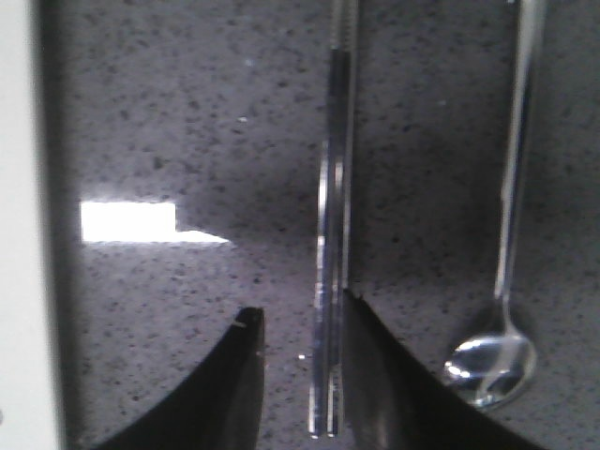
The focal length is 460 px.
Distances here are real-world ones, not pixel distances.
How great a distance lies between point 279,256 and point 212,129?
0.05 metres

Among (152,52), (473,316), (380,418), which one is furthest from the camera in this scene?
(473,316)

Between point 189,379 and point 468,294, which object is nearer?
point 189,379

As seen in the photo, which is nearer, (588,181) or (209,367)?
(209,367)

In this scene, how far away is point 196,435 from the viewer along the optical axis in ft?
0.21

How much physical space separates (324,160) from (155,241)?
0.232 feet

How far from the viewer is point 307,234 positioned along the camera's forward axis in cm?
17.5

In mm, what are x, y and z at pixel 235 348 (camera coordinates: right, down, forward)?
(-12, 26, 91)

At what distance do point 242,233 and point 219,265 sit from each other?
0.01 metres

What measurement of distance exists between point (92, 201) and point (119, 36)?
59 millimetres

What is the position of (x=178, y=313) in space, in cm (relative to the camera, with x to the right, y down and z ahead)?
(-4.6, 3.9, 18.1)

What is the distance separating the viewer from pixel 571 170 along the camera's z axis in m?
0.17

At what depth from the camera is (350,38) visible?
16.1 centimetres

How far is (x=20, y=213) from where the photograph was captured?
0.17 m

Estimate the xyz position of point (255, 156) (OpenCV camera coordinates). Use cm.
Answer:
(-1.5, -2.1, 16.9)

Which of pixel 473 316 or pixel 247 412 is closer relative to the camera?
pixel 247 412

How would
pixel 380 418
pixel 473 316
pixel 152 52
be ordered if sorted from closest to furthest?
pixel 380 418
pixel 152 52
pixel 473 316

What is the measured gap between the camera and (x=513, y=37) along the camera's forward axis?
0.16 m

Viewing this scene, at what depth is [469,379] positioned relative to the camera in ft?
0.62

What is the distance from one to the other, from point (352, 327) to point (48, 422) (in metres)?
0.15

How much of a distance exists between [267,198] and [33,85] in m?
0.09

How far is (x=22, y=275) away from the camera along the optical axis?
0.17m

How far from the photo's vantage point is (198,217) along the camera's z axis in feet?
0.57
